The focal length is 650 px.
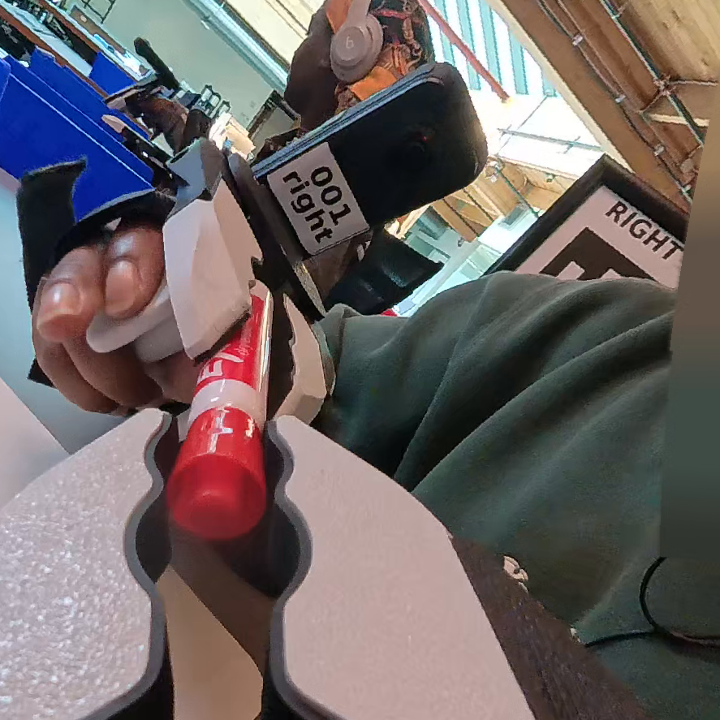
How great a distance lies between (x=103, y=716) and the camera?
0.193 feet

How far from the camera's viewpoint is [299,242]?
298 mm

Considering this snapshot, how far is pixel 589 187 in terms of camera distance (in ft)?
2.94

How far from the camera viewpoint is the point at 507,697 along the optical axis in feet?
0.23

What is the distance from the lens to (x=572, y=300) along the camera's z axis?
43.5 centimetres

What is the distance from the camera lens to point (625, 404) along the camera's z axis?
0.38 meters

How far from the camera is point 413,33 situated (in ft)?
5.71

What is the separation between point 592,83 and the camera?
19.290 ft

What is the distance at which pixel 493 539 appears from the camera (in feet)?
1.14
